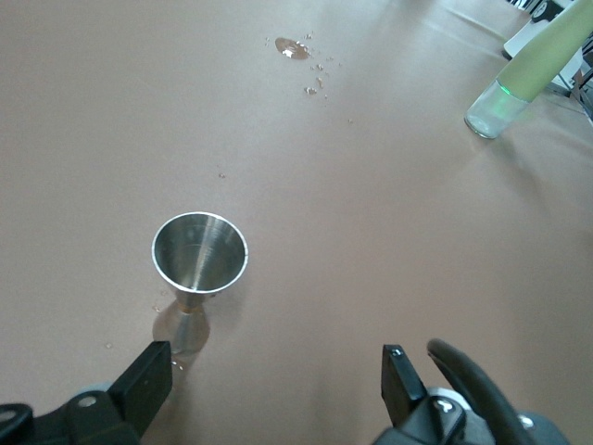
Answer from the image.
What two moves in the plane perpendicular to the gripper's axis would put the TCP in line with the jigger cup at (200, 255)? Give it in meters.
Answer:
left: 0.050 meters, then up: 0.040 meters
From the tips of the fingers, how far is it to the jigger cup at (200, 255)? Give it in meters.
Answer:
0.086 meters
